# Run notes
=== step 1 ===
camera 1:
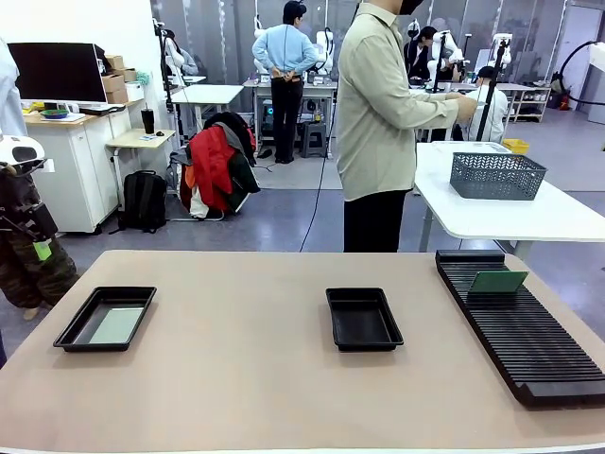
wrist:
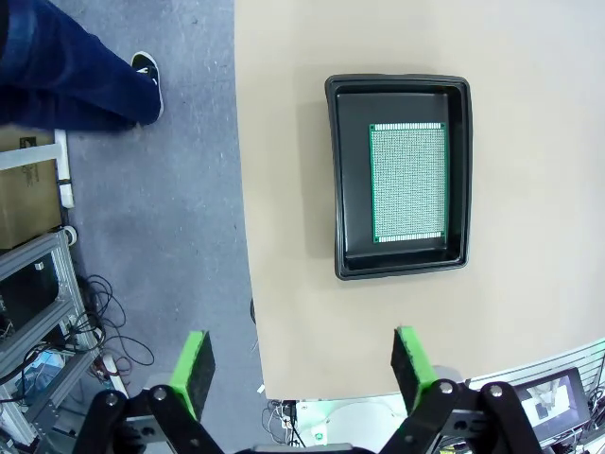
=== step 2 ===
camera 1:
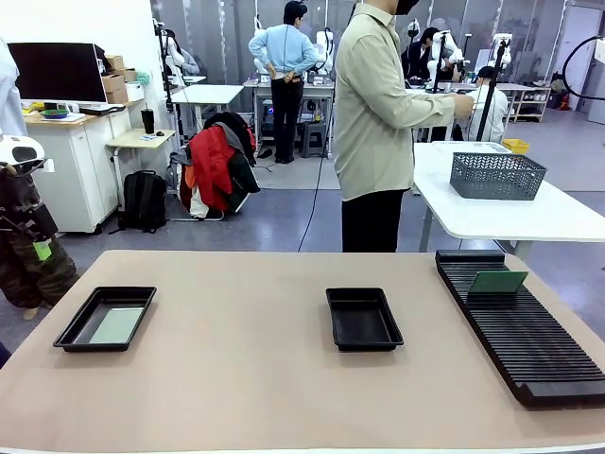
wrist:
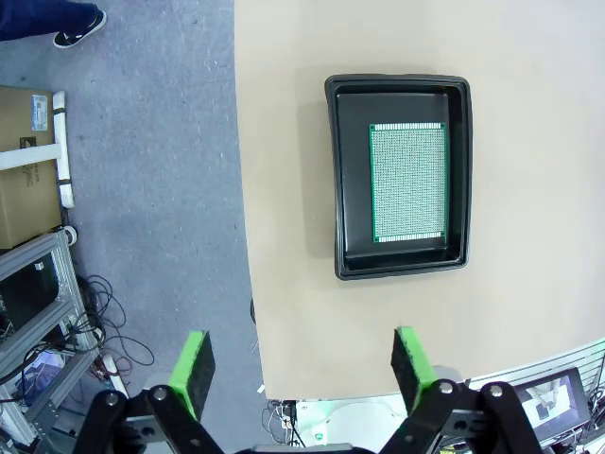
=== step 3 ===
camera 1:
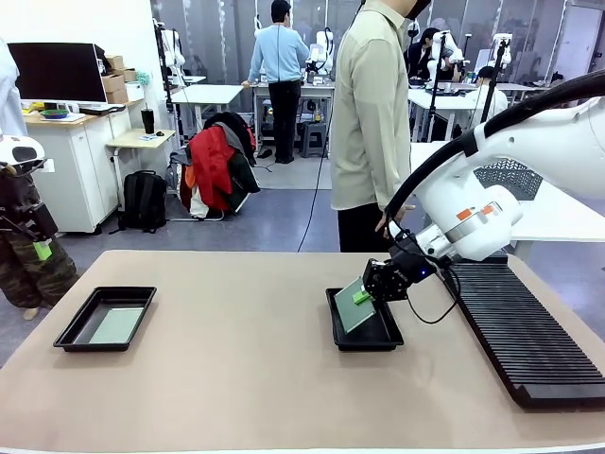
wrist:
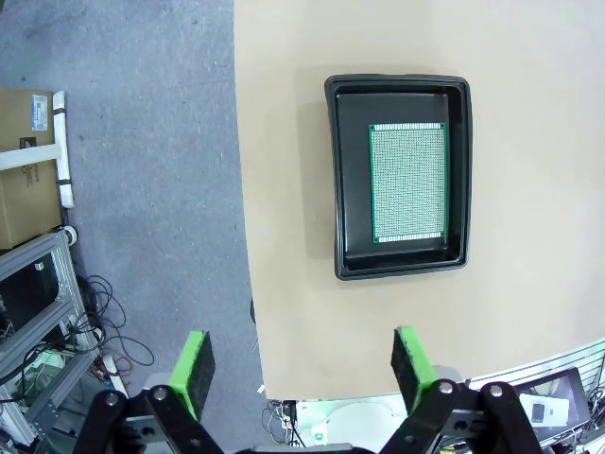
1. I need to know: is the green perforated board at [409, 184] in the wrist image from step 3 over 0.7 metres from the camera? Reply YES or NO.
NO
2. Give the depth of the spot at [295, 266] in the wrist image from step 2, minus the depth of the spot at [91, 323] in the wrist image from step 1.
-0.93 metres
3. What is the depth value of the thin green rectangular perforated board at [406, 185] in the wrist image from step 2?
0.33 metres
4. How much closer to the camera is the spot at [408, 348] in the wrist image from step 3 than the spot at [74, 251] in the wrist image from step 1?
1.17 metres
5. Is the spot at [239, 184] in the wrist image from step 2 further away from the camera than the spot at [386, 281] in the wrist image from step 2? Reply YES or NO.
YES
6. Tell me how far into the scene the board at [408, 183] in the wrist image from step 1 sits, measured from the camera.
0.33 metres
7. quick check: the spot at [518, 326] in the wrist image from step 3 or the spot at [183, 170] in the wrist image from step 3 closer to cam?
the spot at [518, 326] in the wrist image from step 3
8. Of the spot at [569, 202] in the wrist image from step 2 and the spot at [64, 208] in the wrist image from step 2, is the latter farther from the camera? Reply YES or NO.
YES
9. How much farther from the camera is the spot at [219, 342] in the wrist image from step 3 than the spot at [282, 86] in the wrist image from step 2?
1.11 metres
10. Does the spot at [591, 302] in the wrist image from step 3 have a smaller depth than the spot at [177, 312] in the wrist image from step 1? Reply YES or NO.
YES
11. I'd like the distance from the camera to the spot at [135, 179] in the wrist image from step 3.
1.20 metres
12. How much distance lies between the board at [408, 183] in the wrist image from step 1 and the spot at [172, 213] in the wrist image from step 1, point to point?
1.09 metres
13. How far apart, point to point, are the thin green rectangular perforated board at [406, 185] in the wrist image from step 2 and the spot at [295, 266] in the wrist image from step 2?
0.14 metres
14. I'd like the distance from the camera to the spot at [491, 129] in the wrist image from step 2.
0.31 metres
